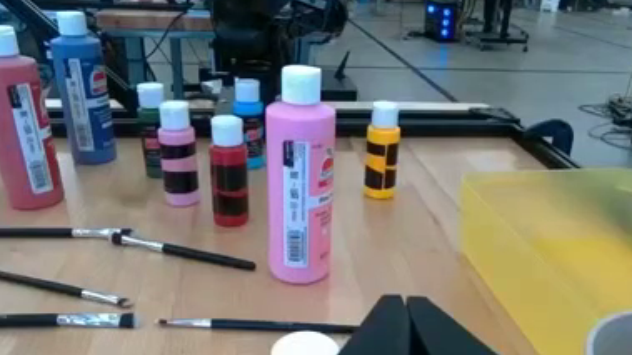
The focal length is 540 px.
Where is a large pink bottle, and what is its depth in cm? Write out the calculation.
Position in the image: (299, 115)
Edge pixels: (300, 65), (300, 282)
Size in pixels = 282 - 65 = 217 px
Physical size ≈ 16.2 cm
Distance = focal length * physical size / size in pixels = 540 * 16.2 / 217 = 40.3 cm
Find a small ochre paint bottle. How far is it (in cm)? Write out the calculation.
Position in the image: (384, 132)
Edge pixels: (379, 198), (385, 103)
Size in pixels = sqrt((385 - 379)^2 + (198 - 103)^2) = 95 px
Physical size ≈ 9.8 cm
Distance = focal length * physical size / size in pixels = 540 * 9.8 / 95 = 55.7 cm
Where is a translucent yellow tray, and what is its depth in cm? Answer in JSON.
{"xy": [591, 245], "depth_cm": 50.8}
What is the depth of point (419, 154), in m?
0.71
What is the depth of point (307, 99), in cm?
37.3
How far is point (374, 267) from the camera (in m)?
0.46
